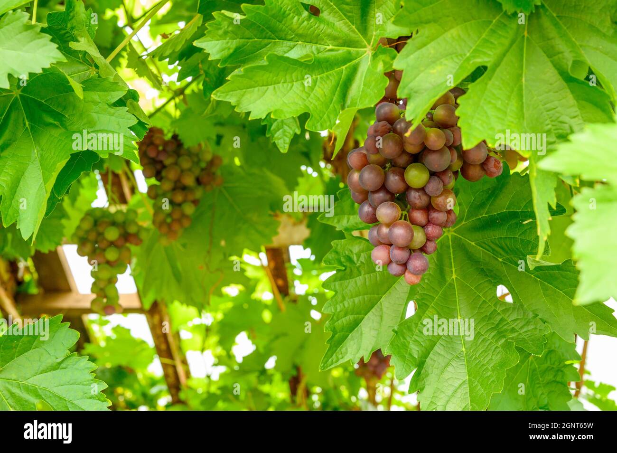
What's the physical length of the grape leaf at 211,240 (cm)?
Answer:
Around 23.4 centimetres, longest side.
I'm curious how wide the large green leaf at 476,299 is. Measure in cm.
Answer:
I'd estimate 19.7 centimetres.
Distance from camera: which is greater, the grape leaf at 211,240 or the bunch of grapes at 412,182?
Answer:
The grape leaf is further away.
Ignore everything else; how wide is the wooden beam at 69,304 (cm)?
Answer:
About 4.5 centimetres.
